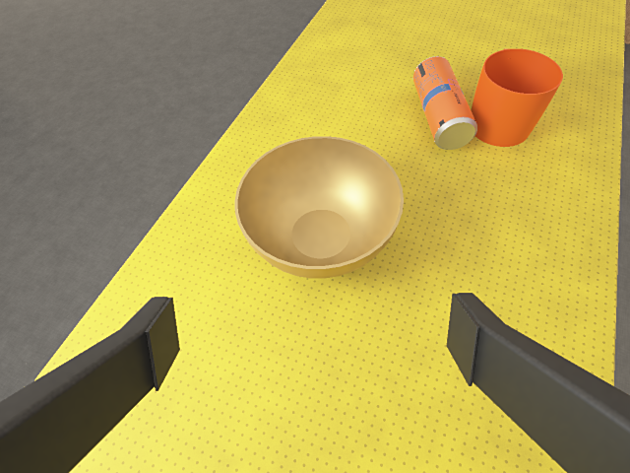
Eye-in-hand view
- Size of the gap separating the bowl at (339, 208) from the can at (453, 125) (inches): 4 inches
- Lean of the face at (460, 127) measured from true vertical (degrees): 1°
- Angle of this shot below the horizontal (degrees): 57°
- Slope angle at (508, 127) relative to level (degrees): 86°
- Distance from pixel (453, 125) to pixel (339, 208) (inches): 7 inches
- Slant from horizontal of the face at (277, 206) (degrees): 46°
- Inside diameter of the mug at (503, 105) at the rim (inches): 3 inches
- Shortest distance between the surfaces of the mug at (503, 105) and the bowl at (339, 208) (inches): 7 inches
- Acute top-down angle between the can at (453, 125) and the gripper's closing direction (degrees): 86°
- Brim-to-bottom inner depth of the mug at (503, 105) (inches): 3 inches
